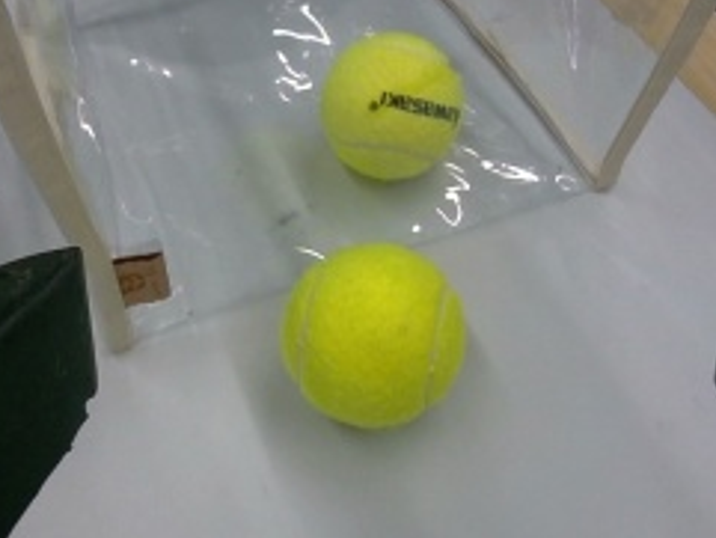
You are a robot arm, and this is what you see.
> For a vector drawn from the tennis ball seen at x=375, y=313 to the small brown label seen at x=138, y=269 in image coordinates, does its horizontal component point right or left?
left
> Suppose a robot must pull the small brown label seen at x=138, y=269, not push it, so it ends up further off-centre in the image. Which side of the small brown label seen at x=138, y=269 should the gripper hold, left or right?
left
